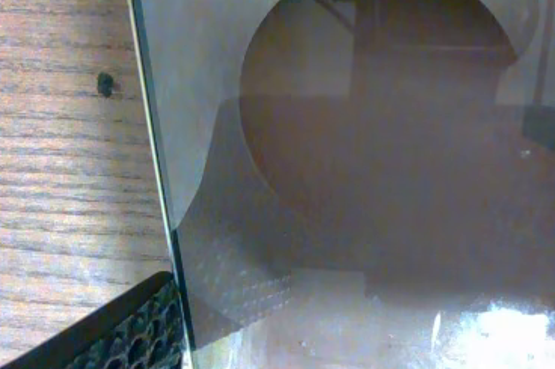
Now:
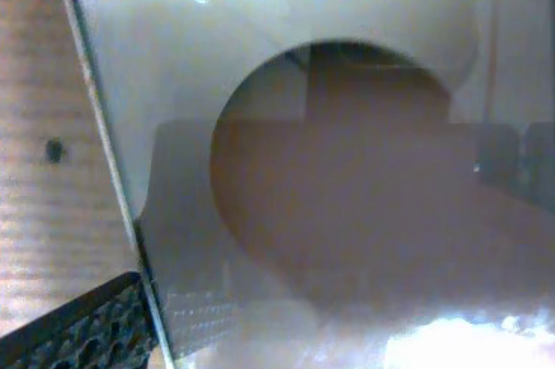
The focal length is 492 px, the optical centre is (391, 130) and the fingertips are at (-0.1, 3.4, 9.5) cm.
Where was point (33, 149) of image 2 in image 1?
[85, 83]
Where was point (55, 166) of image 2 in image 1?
[106, 100]
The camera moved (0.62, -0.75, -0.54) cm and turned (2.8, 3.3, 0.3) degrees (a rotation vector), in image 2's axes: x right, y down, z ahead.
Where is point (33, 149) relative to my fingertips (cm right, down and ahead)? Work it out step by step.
Same point in image 1: (85, 83)
Lens distortion: small
With the camera's turn undone = (85, 83) rotated by (-2.8, -3.3, -0.3) degrees = (45, 108)
Shift in y = 108 - 149 = -41 px
Pixels from centre = 108 - 130 = -22 px
Depth = (focal length × move down - pixels from centre × move ahead) / shift = (492 × (-0.75) - (-22) × (-0.54)) / (-41) = (-369 - 11.88) / (-41) = -380.88 / (-41) = 9.3 cm
Right of the camera = (x - centre x) × depth / focal length = (33 - 391) × 9.3 / 492 = -6.8 cm
Down from the camera = (y - centre y) × depth / focal length = (149 - 130) × 9.3 / 492 = 0.4 cm
From the fingertips = (right, down, depth) - fingertips = (-6.8, 0.4, 9.3) - (-0.1, 3.4, 9.5) = (-6.7, -3.0, -0.2) cm
Between the fingers? no
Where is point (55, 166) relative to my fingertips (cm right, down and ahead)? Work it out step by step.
Same point in image 1: (106, 100)
Lens distortion: small
With the camera's turn undone = (106, 100) rotated by (-2.8, -3.3, -0.3) degrees = (67, 125)
Shift in y = 125 - 166 = -41 px
Pixels from centre = 125 - 130 = -5 px
Depth = (focal length × move down - pixels from centre × move ahead) / shift = (492 × (-0.75) - (-5) × (-0.54)) / (-41) = (-369 - 2.7) / (-41) = -371.7 / (-41) = 9.1 cm
Right of the camera = (x - centre x) × depth / focal length = (55 - 391) × 9.1 / 492 = -6.2 cm
Down from the camera = (y - centre y) × depth / focal length = (166 - 130) × 9.1 / 492 = 0.7 cm
From the fingertips = (right, down, depth) - fingertips = (-6.2, 0.7, 9.1) - (-0.1, 3.4, 9.5) = (-6.1, -2.7, -0.4) cm
Between the fingers? no
